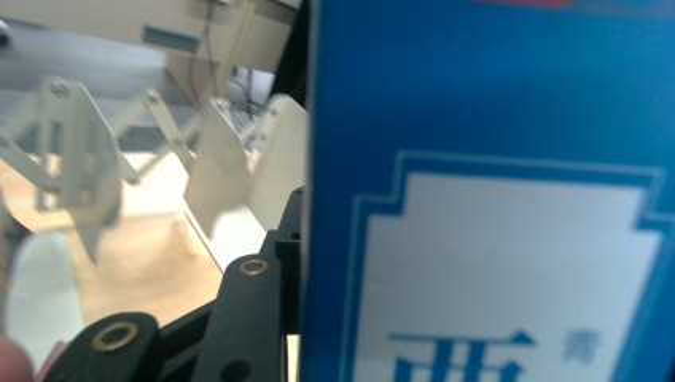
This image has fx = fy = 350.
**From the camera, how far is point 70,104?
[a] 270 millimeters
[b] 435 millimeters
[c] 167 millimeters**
a

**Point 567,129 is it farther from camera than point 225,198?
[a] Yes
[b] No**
b

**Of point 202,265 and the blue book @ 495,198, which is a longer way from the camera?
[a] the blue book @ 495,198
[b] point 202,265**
b

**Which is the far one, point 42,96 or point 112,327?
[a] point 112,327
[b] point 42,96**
b

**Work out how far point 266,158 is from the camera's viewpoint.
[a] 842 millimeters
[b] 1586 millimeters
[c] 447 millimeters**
c

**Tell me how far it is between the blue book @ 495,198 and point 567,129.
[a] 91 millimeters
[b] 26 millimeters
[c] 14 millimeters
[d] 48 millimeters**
c

